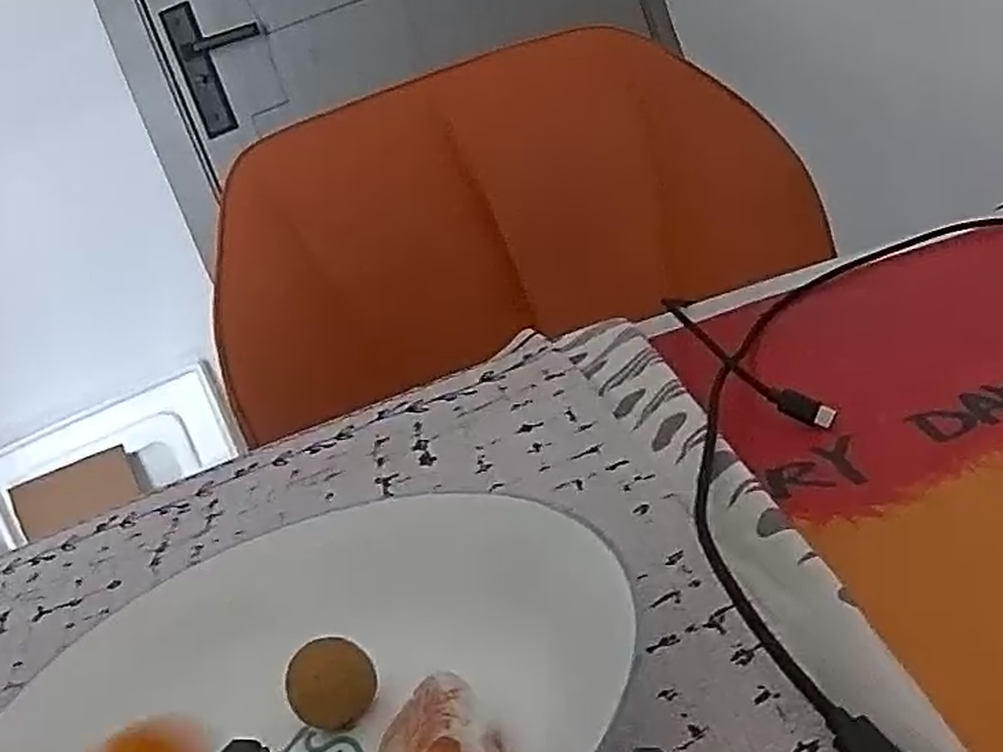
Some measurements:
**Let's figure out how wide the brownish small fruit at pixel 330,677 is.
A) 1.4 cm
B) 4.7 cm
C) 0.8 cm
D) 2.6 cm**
D

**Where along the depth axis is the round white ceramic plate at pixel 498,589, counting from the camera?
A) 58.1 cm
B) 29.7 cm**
B

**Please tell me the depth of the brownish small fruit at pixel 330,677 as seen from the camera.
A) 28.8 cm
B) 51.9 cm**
A

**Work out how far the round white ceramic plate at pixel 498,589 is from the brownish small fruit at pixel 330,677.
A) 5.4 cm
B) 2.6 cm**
A

